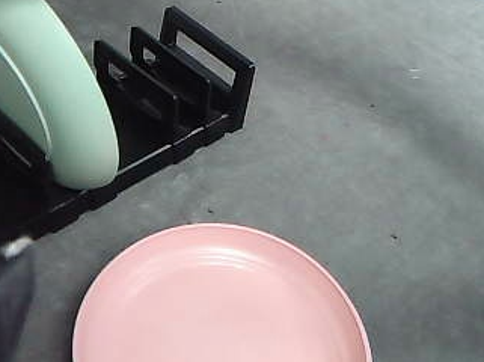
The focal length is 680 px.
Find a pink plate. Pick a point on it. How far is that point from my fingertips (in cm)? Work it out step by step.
Where the fingertips would meet: at (299, 257), depth ≈ 12.3 cm
Pink plate: at (223, 341), depth ≈ 49.4 cm
Forward = object depth - fingertip depth = 49.4 - 12.3 = 37.1 cm
Right of the fingertips ≈ -5.1 cm
Down from the fingertips ≈ 14.9 cm
Distance = sqrt(forward^2 + right^2 + down^2) = sqrt(37.1^2 + (-5.1)^2 + 14.9^2) = 40.3 cm
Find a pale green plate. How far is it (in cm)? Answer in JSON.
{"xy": [27, 70], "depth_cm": 43.8}
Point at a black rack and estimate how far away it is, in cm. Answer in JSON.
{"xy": [178, 70], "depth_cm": 64.7}
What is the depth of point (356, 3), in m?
0.95
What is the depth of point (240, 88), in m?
0.66
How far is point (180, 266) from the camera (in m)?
0.53
